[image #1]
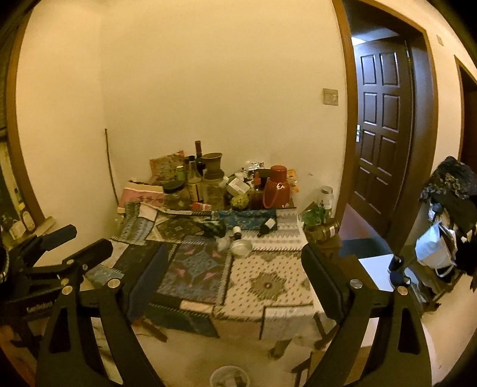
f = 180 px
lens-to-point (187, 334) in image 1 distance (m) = 0.90
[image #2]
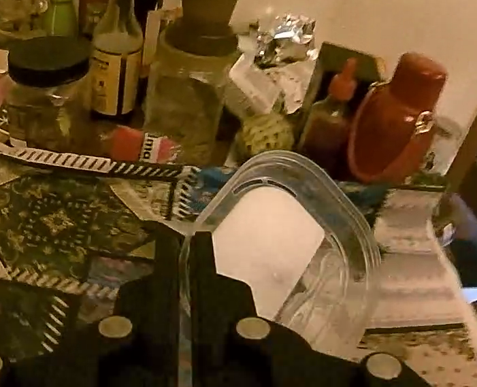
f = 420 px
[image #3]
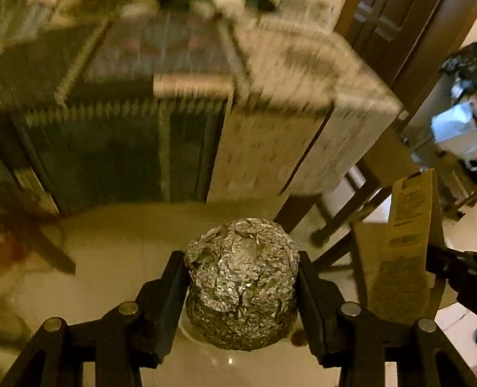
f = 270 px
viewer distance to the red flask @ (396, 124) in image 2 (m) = 0.48
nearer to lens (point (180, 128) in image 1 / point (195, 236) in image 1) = point (195, 236) in image 1
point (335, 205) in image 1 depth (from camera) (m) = 1.04
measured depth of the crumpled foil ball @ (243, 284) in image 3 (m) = 0.10
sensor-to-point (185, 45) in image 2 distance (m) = 0.46
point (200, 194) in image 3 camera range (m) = 0.43
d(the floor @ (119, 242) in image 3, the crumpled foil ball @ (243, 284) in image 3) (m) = 0.90
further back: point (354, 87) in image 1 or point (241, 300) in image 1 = point (354, 87) in image 1
